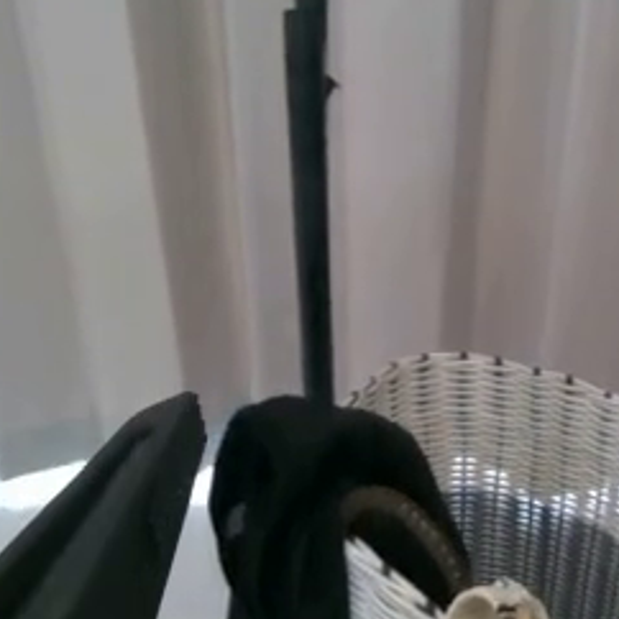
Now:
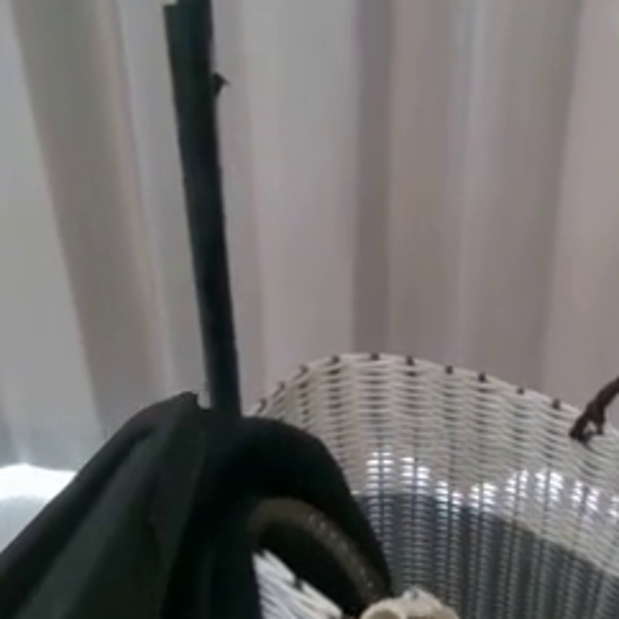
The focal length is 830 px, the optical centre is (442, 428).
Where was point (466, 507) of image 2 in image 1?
[548, 508]
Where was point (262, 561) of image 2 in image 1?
[352, 547]
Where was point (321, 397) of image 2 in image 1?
[409, 393]
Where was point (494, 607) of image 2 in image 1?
[570, 610]
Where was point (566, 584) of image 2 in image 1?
out of view
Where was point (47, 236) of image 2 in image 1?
[154, 231]
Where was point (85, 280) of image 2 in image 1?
[187, 273]
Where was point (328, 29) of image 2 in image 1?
[430, 34]
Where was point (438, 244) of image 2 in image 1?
[528, 247]
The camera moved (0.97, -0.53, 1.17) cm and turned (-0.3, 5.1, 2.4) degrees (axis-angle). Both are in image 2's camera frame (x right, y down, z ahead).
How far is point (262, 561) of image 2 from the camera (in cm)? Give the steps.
In image 1: (352, 547)
Lens distortion: small
Corrected for the turn = (352, 547) rotated by (0.3, -5.1, -2.4) degrees = (282, 549)
Shift in x = 282 - 262 = 20 px
Pixels from centre = 282 - 442 = -160 px
Depth = (focal length × move right - pixels from centre × move ahead) / shift = (830 × 0.97 - (-160) × 1.17) / 20 = (805.1 - (-187.2)) / 20 = 992.3 / 20 = 49.6 cm
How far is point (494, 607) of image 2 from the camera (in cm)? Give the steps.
In image 1: (570, 610)
Lens distortion: small
Corrected for the turn = (570, 610) rotated by (0.3, -5.1, -2.4) degrees = (502, 600)
Shift in x = 502 - 494 = 8 px, too small to triangulate
Estimated depth ≈ 84.4 cm
